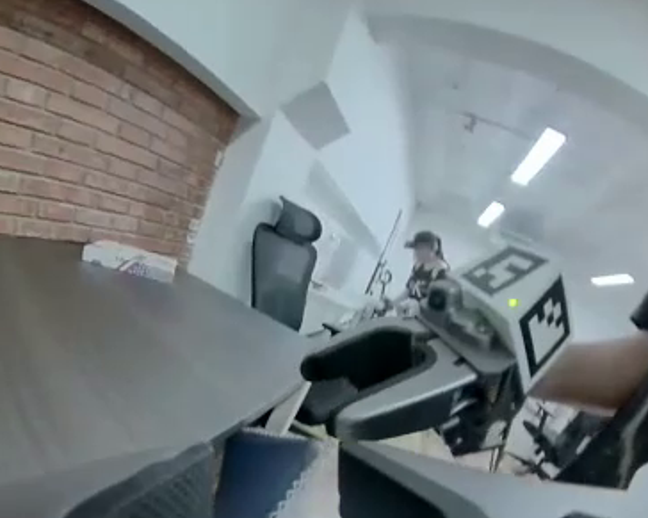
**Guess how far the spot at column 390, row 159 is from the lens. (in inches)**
114.5

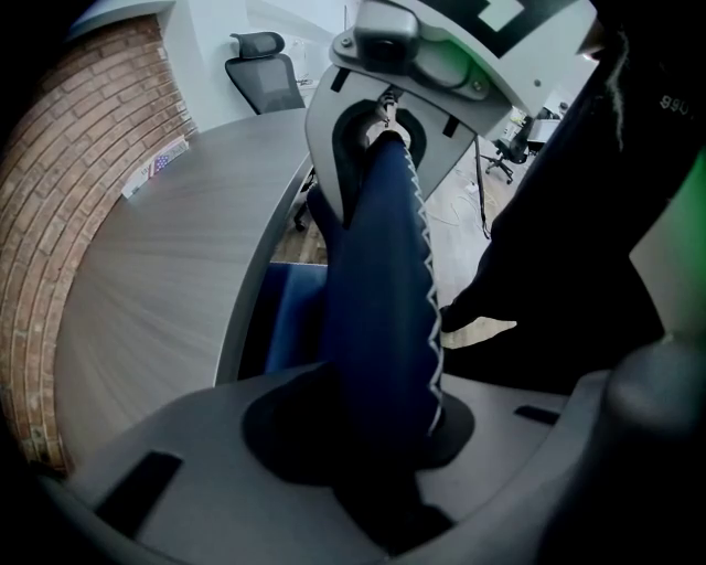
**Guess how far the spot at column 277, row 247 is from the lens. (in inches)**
39.9

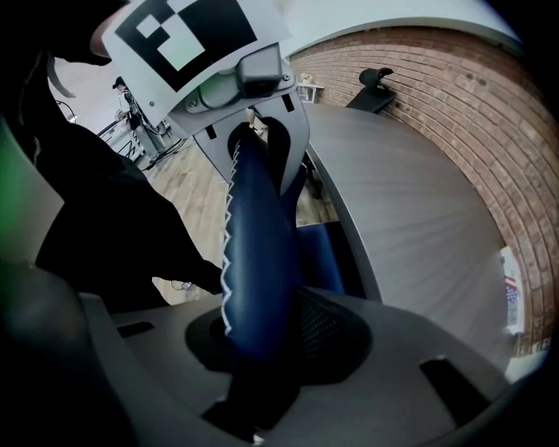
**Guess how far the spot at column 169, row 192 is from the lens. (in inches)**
47.7

